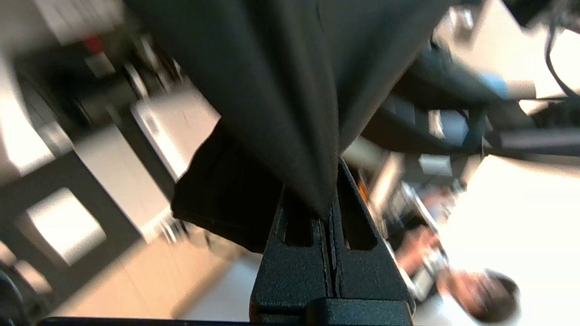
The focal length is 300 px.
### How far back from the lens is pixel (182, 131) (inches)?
around 15.5 in

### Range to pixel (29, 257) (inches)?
around 11.4 in

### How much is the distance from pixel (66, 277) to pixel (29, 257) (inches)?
around 1.6 in

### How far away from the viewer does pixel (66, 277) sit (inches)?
around 12.3 in

